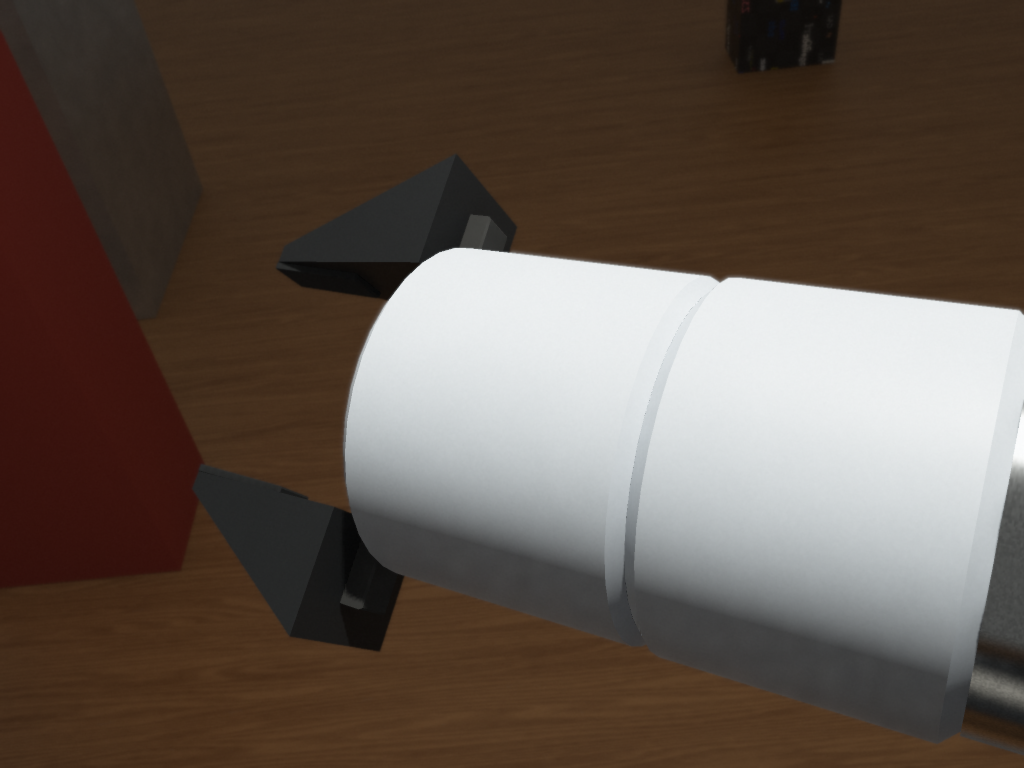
* **camera range to point x=242, y=465:** 170.6 centimeters
* **point x=376, y=625 → point x=979, y=615 length:** 13.1 centimeters
* **point x=178, y=264 camera distance:** 219.8 centimeters
* **measured depth of point x=676, y=589:** 15.8 centimeters
* **point x=924, y=554 observed depth:** 13.7 centimeters
* **further back: point x=376, y=625 or point x=979, y=615:** Point x=376, y=625
* **point x=973, y=743 camera range:** 121.5 centimeters
